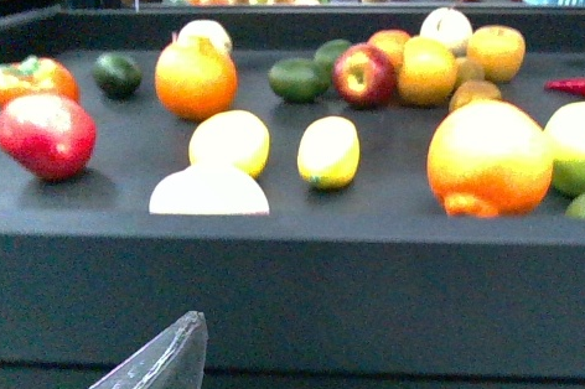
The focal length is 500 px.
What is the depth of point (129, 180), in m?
0.459
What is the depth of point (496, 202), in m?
0.351
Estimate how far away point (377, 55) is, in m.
0.612
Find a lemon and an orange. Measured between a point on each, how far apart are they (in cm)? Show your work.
Lemon: at (232, 138), depth ≈ 44.8 cm
Orange: at (491, 154), depth ≈ 34.0 cm
Offset across the image ≈ 20.9 cm
Depth offset = 44.8 - 34.0 = 10.8 cm
Total distance = √(offset across the image² + depth offset²) = √(20.9² + 10.8²) = 23.5 cm
